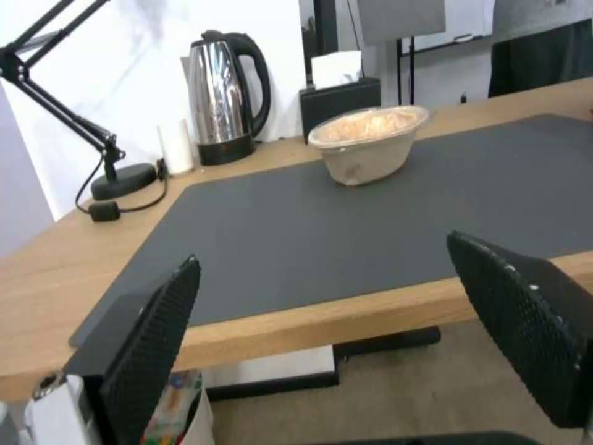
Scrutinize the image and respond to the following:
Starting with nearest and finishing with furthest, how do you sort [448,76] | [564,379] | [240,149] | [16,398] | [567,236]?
[564,379]
[16,398]
[567,236]
[240,149]
[448,76]

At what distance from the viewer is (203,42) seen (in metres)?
0.693

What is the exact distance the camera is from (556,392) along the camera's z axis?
0.248ft

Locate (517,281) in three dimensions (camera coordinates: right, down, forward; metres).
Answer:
(0.062, 0.012, 0.086)

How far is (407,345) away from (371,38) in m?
1.346

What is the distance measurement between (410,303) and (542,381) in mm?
171

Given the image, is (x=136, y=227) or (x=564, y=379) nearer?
(x=564, y=379)

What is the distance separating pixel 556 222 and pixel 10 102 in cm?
120.5

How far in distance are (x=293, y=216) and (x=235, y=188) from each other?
18.5cm

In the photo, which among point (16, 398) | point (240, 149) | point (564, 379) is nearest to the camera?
point (564, 379)

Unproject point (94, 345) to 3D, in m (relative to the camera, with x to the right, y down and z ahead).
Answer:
(-0.051, 0.022, 0.074)

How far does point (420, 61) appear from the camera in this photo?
2.588m

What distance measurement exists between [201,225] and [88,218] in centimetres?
27.8

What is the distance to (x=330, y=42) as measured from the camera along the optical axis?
93.6 cm

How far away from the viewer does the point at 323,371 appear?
4.272 ft

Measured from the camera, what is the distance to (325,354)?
1.280m

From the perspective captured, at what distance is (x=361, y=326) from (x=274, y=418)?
1.070 m

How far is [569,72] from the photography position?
103.7cm

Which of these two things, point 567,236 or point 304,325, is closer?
point 304,325

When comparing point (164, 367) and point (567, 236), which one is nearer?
point (164, 367)

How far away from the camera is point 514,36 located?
1.095m

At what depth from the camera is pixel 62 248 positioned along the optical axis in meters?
0.460

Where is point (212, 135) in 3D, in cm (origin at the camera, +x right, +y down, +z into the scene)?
(-21.1, -16.3, 72.5)
